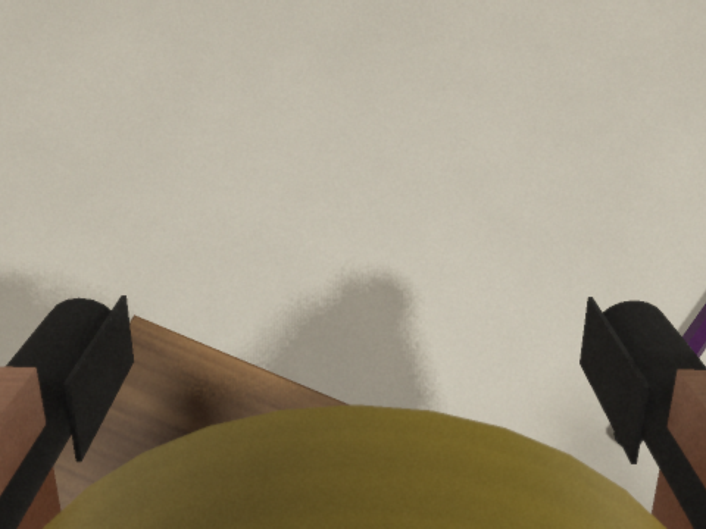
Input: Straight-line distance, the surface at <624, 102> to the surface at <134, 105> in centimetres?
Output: 17.1 centimetres
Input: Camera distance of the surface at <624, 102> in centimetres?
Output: 28.2 centimetres
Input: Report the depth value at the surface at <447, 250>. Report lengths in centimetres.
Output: 25.6 centimetres
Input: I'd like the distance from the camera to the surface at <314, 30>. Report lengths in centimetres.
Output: 28.6 centimetres
